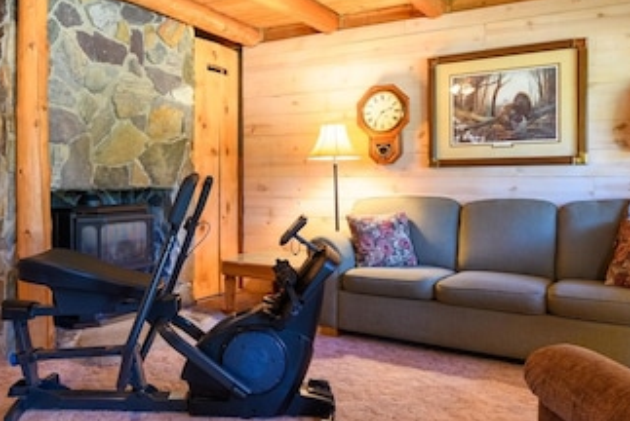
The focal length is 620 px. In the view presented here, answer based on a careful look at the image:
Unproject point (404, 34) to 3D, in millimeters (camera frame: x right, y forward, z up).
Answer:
(638, 5017, 1333)

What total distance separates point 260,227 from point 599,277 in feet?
8.69

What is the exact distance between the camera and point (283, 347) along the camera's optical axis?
8.45 ft

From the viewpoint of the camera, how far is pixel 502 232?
14.3ft

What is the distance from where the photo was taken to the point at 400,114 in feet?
16.4

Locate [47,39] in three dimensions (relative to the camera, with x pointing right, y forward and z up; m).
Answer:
(-1.61, 3.57, 1.04)

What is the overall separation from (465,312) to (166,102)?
2593 millimetres

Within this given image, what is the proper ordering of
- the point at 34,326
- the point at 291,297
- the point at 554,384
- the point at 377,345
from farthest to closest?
the point at 377,345 > the point at 34,326 > the point at 291,297 > the point at 554,384

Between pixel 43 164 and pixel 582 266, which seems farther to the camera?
pixel 582 266

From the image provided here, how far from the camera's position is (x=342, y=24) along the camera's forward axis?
17.1 feet

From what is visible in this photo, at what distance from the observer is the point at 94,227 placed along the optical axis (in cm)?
394

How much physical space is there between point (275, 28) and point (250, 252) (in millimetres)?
1962

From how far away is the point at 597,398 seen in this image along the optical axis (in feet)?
4.35

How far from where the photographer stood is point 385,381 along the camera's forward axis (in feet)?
10.8

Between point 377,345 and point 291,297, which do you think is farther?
point 377,345

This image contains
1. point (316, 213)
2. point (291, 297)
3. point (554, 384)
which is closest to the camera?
point (554, 384)

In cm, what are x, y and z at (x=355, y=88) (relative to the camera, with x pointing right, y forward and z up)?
(29, 519, 97)

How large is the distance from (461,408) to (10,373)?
7.36ft

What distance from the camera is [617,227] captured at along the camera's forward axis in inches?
161

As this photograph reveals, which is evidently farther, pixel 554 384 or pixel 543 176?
pixel 543 176

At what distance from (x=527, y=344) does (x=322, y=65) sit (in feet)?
9.04

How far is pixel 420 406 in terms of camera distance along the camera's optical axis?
9.68 ft

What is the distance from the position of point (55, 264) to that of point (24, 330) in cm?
32
